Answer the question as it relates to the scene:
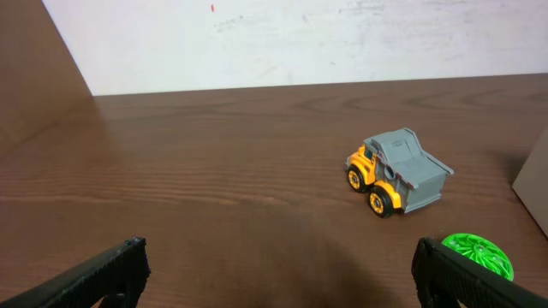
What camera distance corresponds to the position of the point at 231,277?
10.23 inches

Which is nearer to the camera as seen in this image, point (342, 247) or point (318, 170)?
point (342, 247)

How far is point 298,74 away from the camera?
1.939ft

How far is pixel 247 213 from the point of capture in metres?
0.32

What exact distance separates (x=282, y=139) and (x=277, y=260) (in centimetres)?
21.2

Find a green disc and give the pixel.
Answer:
(476, 254)

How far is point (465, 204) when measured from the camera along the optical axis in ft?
0.98

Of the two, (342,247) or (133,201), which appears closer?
(342,247)

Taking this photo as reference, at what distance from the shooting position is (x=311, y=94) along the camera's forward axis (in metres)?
0.56

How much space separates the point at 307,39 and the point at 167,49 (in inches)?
11.75

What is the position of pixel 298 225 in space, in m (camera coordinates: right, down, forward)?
(0.025, 0.077, 0.302)

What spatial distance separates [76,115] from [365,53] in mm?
627

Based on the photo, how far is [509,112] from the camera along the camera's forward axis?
0.44m

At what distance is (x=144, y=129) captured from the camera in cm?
51.7

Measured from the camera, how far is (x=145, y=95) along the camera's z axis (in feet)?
2.13

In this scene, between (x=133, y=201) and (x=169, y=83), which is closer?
(x=133, y=201)

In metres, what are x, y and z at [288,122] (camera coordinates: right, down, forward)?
(0.021, -0.055, 0.480)

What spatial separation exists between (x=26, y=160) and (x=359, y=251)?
1.801ft
